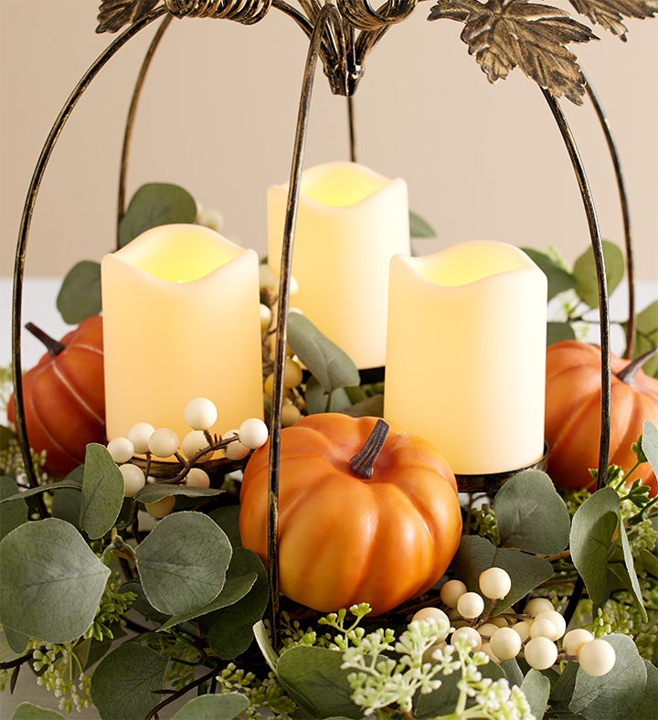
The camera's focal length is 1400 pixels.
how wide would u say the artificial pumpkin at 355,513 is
95 mm
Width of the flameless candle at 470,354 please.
74 mm
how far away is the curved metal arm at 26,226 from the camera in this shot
629 mm
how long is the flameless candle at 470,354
107 mm
